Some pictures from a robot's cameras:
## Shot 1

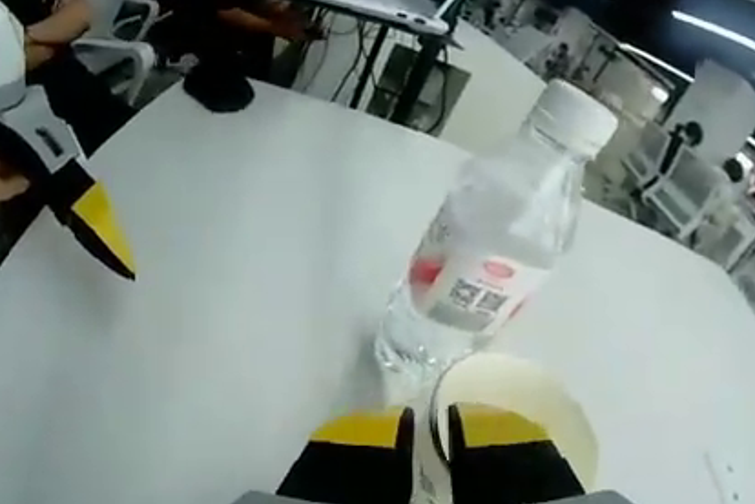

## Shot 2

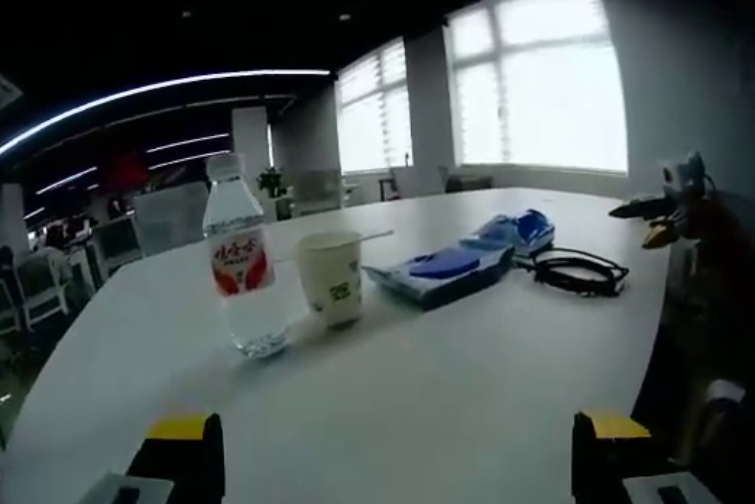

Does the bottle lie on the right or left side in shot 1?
right

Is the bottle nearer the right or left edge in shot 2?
left

